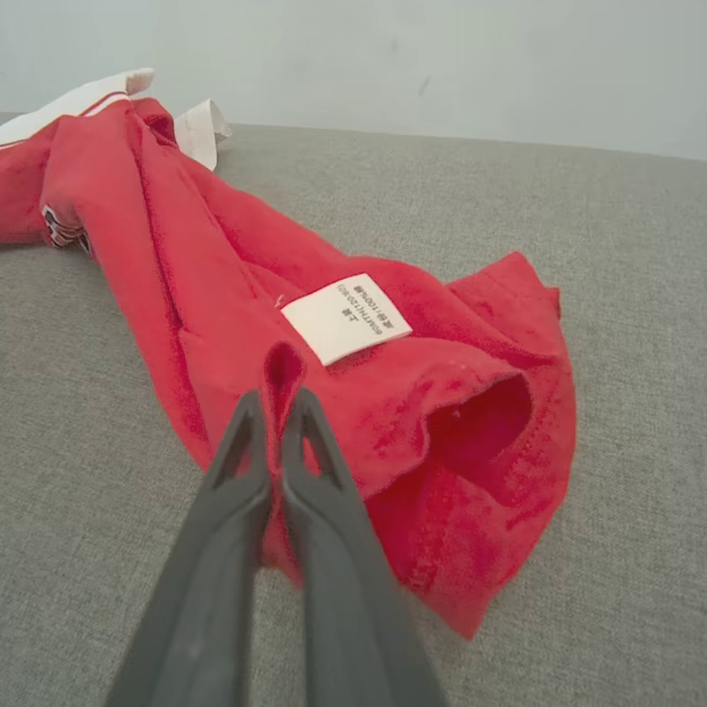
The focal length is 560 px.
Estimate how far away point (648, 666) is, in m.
0.138
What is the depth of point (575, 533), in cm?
16.2
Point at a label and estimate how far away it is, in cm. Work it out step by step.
Position in the image: (347, 318)
Opposite edges: (301, 335), (391, 301)
Apparent size = √((391 - 301)² + (335 - 301)²) = 96 px
True size ≈ 3.0 cm
Distance = focal length × true size / apparent size = 560 × 3.0 / 96 = 17.5 cm
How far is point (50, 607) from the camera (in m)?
0.162
